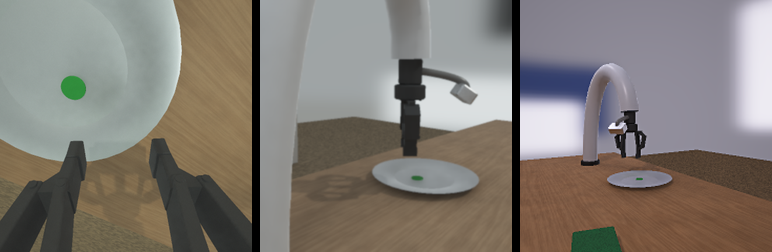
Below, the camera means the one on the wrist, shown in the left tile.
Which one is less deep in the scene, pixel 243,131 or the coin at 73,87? The coin at 73,87.
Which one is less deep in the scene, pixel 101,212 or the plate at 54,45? The plate at 54,45.
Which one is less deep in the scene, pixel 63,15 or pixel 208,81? Pixel 63,15.
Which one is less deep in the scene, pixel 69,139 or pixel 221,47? Pixel 221,47.
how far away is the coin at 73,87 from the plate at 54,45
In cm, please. Roughly 4.1 cm.
